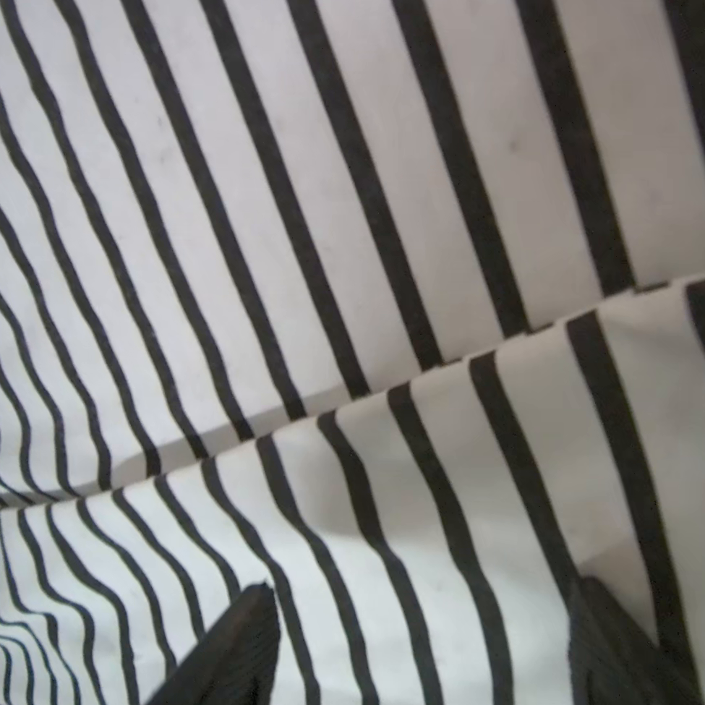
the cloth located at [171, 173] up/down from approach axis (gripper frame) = Up by 0.069 metres.
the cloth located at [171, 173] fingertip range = 0.102 metres.
